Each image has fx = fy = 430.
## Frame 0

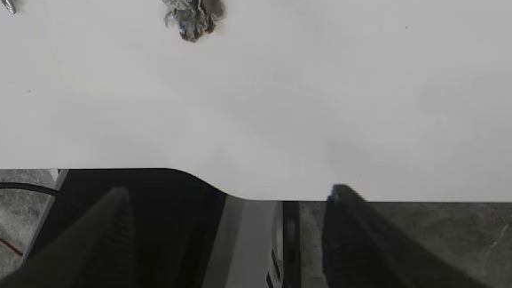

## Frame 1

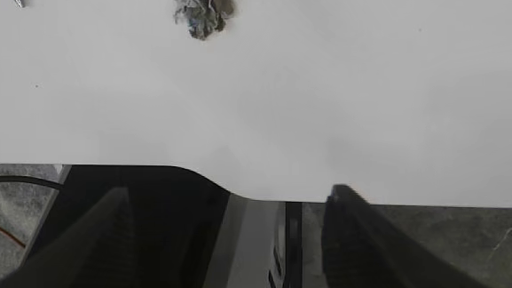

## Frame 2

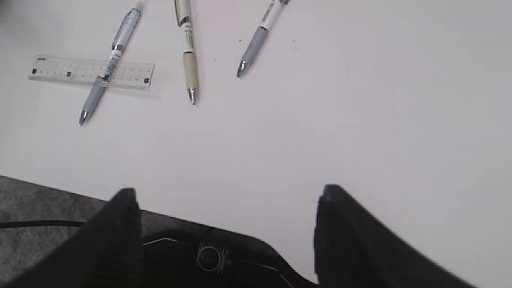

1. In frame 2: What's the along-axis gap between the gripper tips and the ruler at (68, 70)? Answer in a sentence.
It's 36.6 centimetres.
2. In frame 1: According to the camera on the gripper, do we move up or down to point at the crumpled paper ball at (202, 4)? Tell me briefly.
Up, as the camera sees it.
